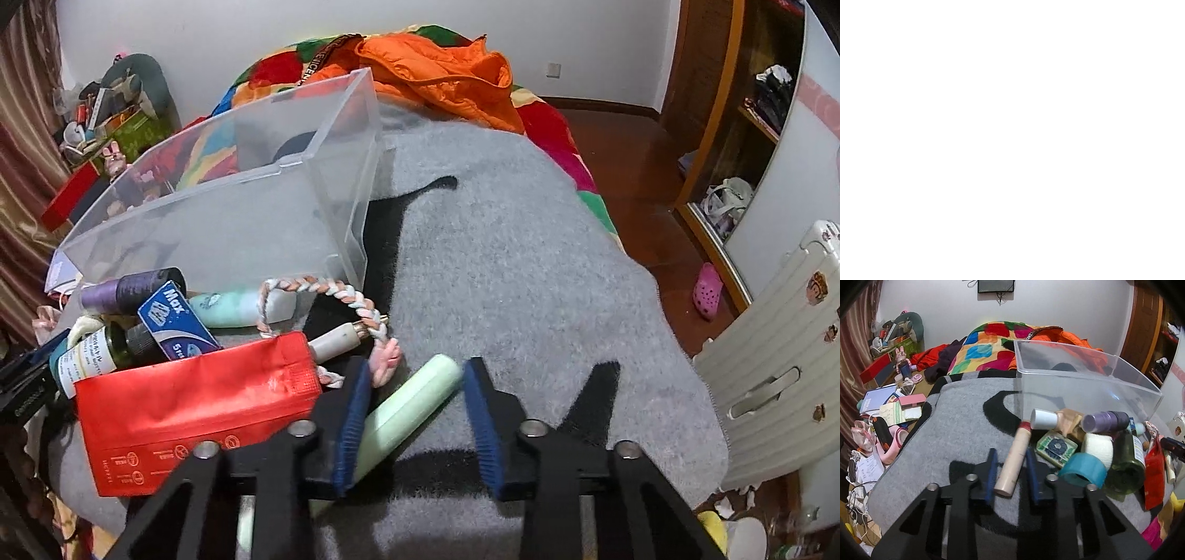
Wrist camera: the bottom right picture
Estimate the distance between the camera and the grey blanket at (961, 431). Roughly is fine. 149 millimeters.
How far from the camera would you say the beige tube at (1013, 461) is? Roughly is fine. 105 millimeters.
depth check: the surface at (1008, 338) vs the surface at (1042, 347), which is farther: The surface at (1008, 338).
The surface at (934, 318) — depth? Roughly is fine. 1051 millimeters.
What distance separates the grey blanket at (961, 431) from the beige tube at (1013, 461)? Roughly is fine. 79 millimeters.
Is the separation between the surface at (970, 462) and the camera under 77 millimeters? No.
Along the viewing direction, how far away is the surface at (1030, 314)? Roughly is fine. 1235 millimeters.
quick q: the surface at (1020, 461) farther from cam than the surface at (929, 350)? No.
